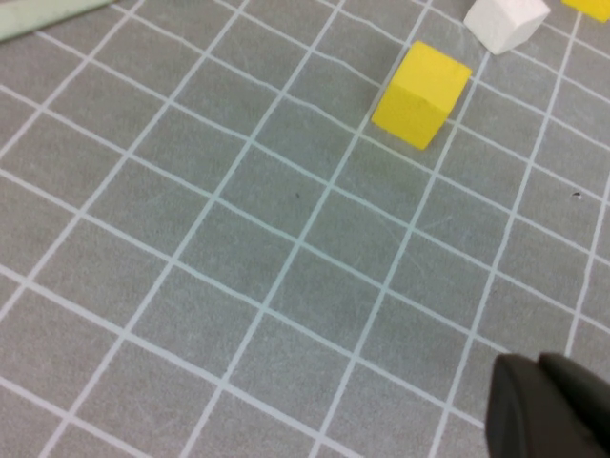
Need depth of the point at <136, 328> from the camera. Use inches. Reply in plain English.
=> In camera coordinates, the point at <136, 328> has a depth of 10.2 inches.
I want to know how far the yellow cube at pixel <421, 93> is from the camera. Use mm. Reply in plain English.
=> Seen from the camera, the yellow cube at pixel <421, 93> lies at a depth of 304 millimetres.
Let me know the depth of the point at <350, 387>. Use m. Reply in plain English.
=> In camera coordinates, the point at <350, 387> has a depth of 0.268 metres.
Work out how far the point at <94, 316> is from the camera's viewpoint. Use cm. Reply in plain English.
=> Relative to the camera, the point at <94, 316> sits at a depth of 25.7 centimetres.
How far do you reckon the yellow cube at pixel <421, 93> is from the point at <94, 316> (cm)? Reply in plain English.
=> The distance of the yellow cube at pixel <421, 93> from the point at <94, 316> is about 19.5 centimetres.
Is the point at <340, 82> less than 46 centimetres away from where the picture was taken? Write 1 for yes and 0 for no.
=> 1
